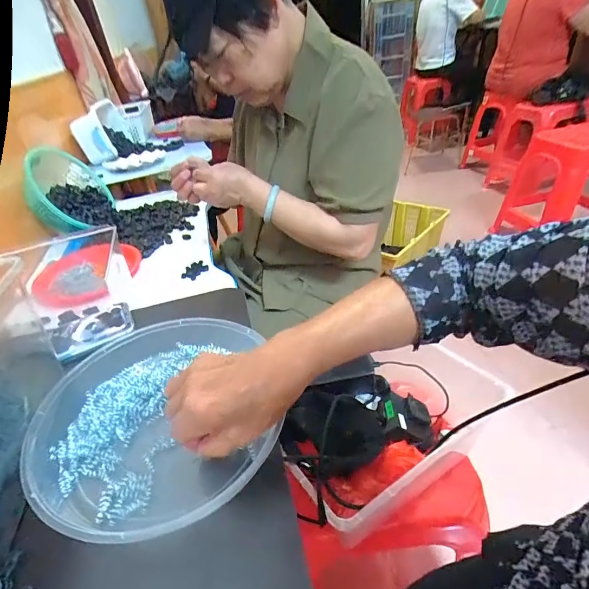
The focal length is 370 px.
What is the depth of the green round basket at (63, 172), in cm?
100.8
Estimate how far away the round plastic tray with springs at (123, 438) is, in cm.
35.1
